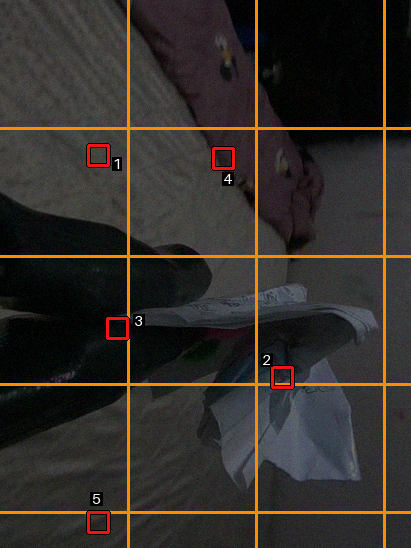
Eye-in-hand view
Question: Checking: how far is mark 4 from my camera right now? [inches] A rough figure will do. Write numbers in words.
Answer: Thirty-six inches.

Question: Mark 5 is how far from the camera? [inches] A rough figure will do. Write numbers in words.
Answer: Twenty inches.

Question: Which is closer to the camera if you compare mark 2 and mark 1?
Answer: Mark 2.

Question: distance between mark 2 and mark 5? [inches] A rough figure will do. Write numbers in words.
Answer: Twenty-two inches.

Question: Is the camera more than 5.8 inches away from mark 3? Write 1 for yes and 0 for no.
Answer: 0

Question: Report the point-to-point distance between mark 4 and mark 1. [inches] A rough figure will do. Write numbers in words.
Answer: Eighteen inches.

